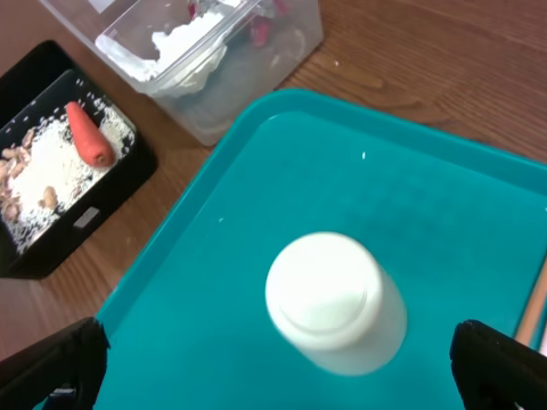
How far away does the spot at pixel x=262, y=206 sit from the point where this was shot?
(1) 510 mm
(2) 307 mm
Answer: 2
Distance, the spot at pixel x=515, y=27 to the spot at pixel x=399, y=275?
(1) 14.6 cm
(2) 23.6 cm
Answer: 2
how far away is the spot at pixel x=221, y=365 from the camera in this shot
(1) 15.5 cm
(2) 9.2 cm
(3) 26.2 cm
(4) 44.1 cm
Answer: 3
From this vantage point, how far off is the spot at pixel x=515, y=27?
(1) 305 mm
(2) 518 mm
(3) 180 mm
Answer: 1
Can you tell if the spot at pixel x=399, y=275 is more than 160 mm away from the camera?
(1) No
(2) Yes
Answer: 2
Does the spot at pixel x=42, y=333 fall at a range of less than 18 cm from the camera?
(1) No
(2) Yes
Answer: 1
